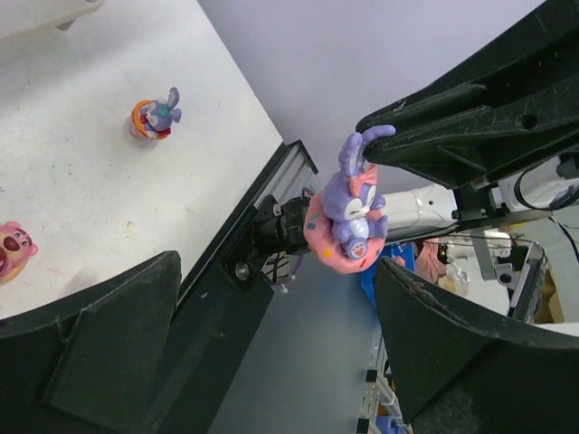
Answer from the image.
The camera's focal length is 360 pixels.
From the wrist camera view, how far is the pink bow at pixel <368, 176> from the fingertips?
Distance is 8.5 centimetres.
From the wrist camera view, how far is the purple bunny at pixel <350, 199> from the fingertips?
Distance is 7.4 centimetres.
